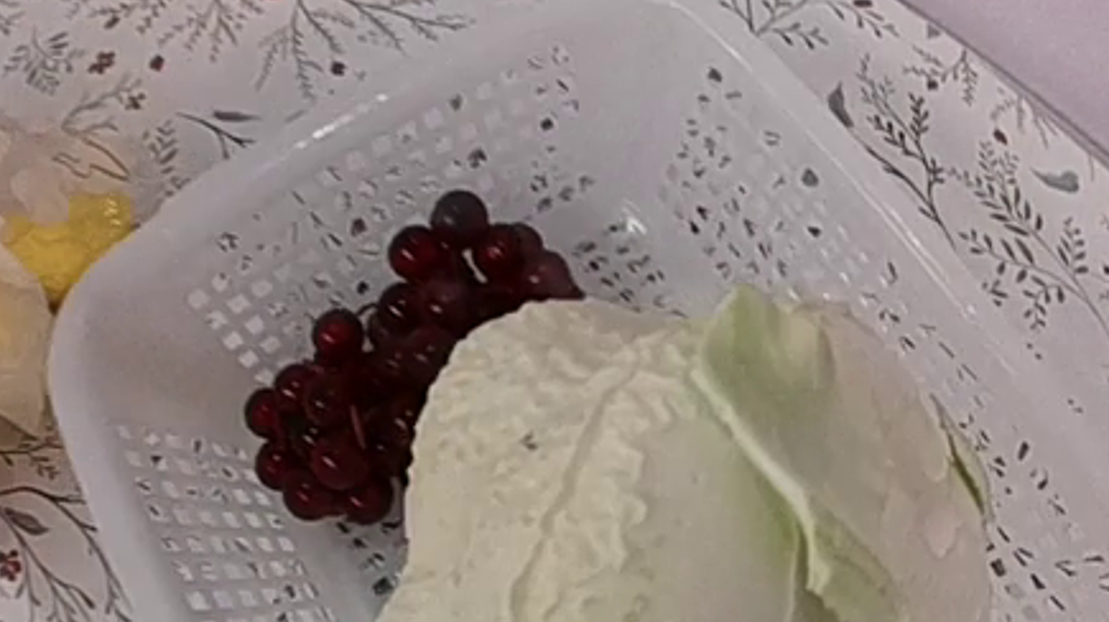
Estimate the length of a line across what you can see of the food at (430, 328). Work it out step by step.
Physical size ≈ 12.8 cm
Opposite edges: (283, 496), (522, 224)
Apparent size = √((522 - 283)² + (496 - 224)²) = 362 px
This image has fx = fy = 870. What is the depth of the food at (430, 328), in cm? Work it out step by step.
Distance from the camera = focal length · physical size / apparent size = 870 · 12.8 / 362 = 30.8 cm
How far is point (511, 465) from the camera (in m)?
0.09
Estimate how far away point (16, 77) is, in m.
0.40
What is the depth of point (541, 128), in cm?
31.4
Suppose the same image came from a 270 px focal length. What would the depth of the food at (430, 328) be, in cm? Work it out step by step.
Distance from the camera = focal length · physical size / apparent size = 270 · 12.8 / 362 = 9.5 cm
